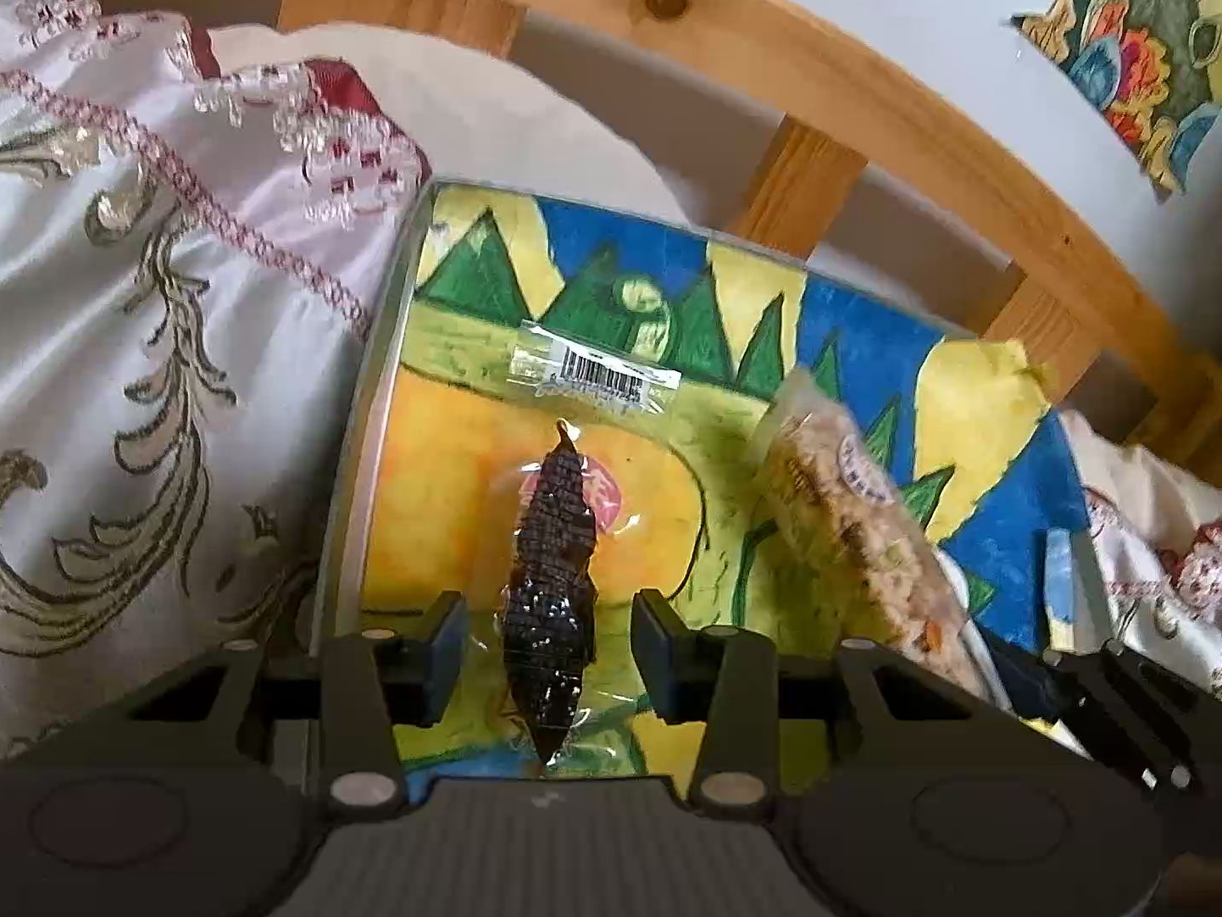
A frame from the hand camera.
Would the white floral brocade cover at x=79, y=340 be cut away before the middle if you cropped the photo bit by bit from its left side? -> Yes.
As a diptych made by cutting this image in two, which panel omits the part of the white floral brocade cover at x=79, y=340, left or right? -> Right.
Panning which way, left or right, would be sensible if you want the painted board at x=841, y=340 centred in the shot? -> Right.
